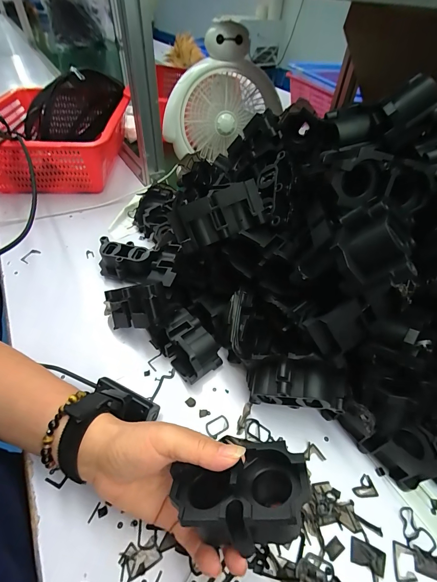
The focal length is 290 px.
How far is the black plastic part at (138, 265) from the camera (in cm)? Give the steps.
Endpoints: (100, 255), (176, 273)
Real size ≈ 12.1 cm
Size in pixels = √((176 - 100)² + (273 - 255)²) = 78 px
Distance = focal length × real size / size in pixels = 290 × 12.1 / 78 = 45.0 cm
